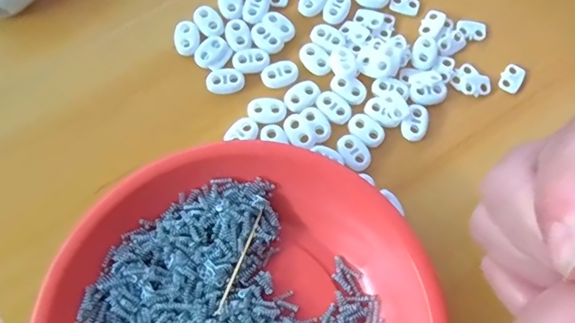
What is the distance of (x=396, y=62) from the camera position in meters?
0.290

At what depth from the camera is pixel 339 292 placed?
25.8 centimetres

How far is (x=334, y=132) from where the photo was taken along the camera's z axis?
285 mm

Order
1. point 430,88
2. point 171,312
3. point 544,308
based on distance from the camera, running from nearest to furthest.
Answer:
point 544,308, point 171,312, point 430,88

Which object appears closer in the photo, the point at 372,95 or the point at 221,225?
the point at 221,225

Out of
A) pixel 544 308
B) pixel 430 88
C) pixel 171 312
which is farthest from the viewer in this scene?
pixel 430 88

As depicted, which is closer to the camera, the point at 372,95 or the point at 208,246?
the point at 208,246

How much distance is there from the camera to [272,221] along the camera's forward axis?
0.263m

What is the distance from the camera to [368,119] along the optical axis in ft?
0.934

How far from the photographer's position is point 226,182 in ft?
0.859

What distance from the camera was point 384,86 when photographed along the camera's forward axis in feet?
0.950

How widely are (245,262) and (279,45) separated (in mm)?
133

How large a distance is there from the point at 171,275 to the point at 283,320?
0.062 meters

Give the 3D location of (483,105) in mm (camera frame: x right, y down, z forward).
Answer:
(118, -34, 294)

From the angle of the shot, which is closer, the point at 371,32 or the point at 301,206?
the point at 301,206

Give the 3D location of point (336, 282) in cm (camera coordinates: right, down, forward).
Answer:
(2.6, 6.5, 26.0)

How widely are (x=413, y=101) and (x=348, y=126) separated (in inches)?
1.66

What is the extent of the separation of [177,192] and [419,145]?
0.464 ft

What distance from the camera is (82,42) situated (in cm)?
30.7

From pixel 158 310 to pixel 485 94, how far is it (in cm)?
22.4

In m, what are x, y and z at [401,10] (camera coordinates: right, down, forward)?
(0.073, -0.096, 0.311)

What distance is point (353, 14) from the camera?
1.013 ft

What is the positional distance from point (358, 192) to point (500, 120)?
0.348 feet
